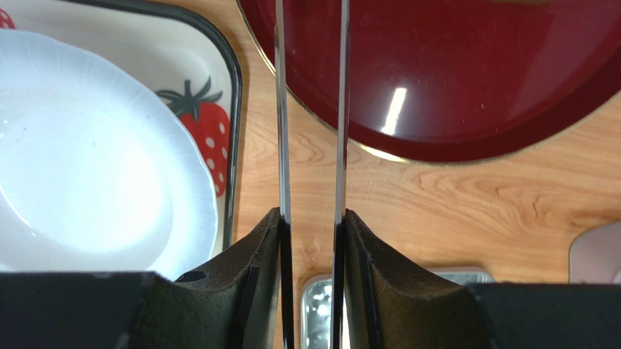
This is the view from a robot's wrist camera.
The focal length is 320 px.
Is the white plate located at (108, 193) less than 0.4 m from the gripper's fingertips? Format: JSON
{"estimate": true}
How far is the strawberry-printed tray located at (154, 38) from me, looking through this camera? I need it in m. No need to be exact. Format: JSON
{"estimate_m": 0.20}
fingertips to the red plate located at (498, 69) under 0.3 m? Format: JSON
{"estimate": true}
Operator check: the strawberry-printed tray located at (154, 38) left or right of TCP? Format: JSON
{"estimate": "left"}
